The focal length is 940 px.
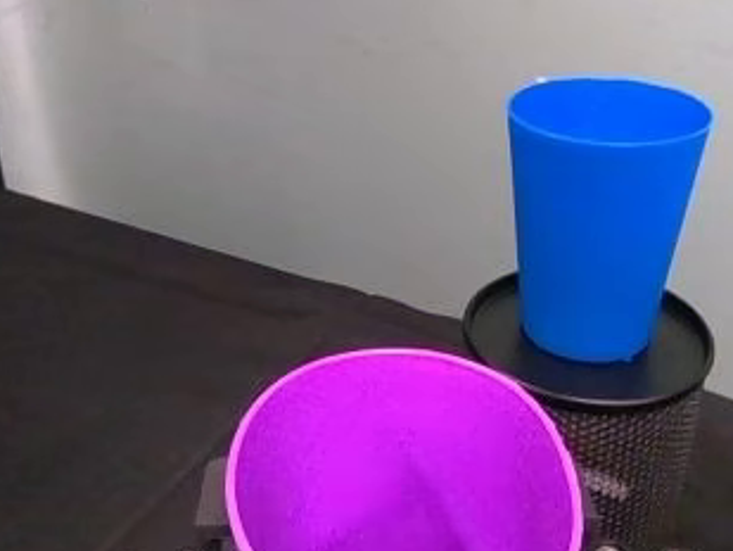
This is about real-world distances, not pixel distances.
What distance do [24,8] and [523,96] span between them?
823 millimetres

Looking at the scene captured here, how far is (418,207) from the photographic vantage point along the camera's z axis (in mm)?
859

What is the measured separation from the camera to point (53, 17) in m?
0.965

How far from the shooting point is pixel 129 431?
43.2 cm

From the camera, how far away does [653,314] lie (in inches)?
12.59

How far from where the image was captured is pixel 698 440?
430 millimetres

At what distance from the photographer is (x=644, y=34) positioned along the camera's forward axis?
691 mm

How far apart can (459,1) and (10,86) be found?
552 millimetres

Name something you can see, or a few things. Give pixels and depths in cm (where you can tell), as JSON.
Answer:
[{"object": "blue cup", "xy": [608, 219], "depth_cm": 28.4}, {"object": "purple cup", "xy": [404, 530]}]

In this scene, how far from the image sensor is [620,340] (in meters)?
0.314

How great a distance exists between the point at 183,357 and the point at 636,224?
269 mm

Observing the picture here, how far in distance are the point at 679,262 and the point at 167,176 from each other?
0.530m

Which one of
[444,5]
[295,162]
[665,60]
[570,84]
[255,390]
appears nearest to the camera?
[570,84]

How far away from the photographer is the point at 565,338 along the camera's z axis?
316mm

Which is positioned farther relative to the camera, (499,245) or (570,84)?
(499,245)

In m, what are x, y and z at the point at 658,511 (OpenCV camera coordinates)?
(0.099, 0.079, 0.330)

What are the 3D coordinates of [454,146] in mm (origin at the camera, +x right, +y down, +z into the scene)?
(76, -113, 811)

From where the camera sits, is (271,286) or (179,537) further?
(271,286)
